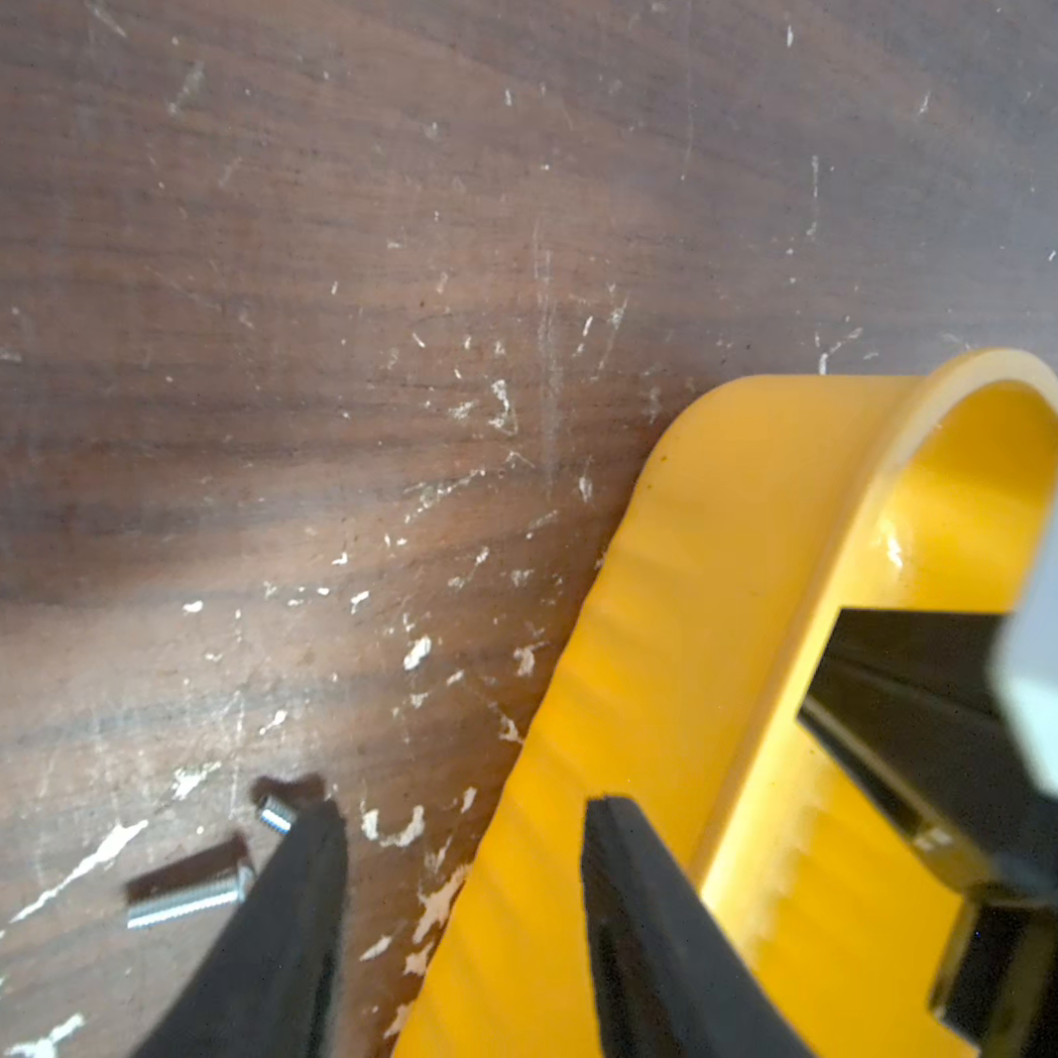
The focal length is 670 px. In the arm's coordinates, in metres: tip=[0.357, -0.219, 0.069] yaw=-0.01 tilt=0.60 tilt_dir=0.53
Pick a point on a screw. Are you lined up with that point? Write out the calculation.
Screw: pixel (169, 902)
Spot straight below the gripper: (326, 669)
Error right in the image: about -0.034 m
Error up in the image: about -0.038 m
Image right, in the arm's axes = (cos(yaw), sin(yaw)) = (cos(-0.01), sin(-0.01)) = (1.000, -0.010)
Image up, in the arm's axes = (-sin(yaw), cos(yaw)) = (0.010, 1.000)
Move = error right * image right + error up * image up = -0.034 * (1.000, -0.010) + (-0.038) * (0.010, 1.000) = (-0.034, -0.038) m
Target = tip + move = (0.357, -0.219) + (-0.034, -0.038) = (0.323, -0.257) m
Length of the move = sqrt((-0.034)^2 + (-0.038)^2) = 0.051 m
Lined up (within 0.02 m)? 0.051 >= 0.02, so no
